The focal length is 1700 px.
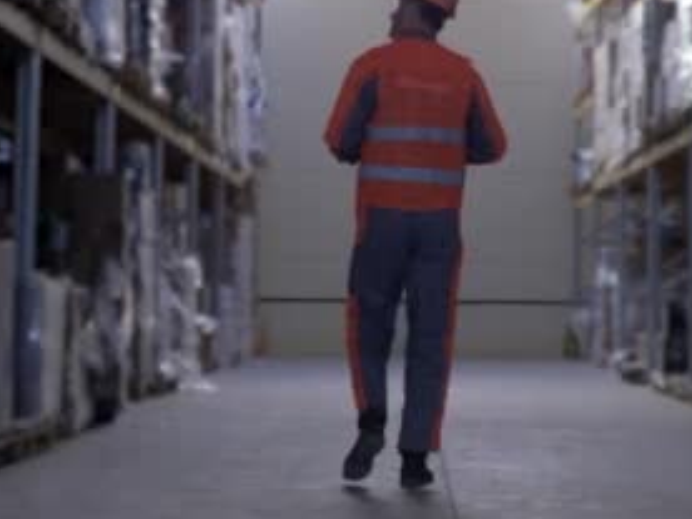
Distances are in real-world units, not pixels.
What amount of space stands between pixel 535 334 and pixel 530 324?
0.48 ft

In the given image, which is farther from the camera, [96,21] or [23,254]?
[96,21]

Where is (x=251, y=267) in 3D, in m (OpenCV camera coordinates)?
(-1.03, 0.08, 18.96)

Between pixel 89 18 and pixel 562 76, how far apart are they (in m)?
12.2

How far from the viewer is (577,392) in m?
12.3

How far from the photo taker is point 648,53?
42.9 feet

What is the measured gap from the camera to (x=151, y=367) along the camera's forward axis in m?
11.0

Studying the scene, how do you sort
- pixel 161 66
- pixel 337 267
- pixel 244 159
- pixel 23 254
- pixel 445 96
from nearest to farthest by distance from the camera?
pixel 445 96
pixel 23 254
pixel 161 66
pixel 244 159
pixel 337 267

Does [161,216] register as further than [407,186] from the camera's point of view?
Yes

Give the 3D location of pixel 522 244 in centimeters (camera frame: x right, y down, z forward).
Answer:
(215, -18, 2064)

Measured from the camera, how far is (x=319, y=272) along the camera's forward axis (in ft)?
68.1

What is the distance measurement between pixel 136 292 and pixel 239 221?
7.71m

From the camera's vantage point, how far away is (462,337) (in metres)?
20.5

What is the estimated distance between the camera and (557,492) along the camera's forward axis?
574cm

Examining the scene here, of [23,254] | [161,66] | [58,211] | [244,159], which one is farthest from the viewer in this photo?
[244,159]

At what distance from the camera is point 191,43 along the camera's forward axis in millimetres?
13955

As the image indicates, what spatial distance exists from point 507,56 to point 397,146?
15598 mm

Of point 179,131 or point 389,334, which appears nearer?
point 389,334

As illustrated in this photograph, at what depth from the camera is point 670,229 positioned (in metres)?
16.3

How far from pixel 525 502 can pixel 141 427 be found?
3.56 meters

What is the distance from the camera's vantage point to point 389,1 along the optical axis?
20638 mm

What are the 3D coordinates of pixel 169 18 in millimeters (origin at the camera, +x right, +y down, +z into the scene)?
(-1443, -1970, 13993)

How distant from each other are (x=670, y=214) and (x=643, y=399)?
4.25m
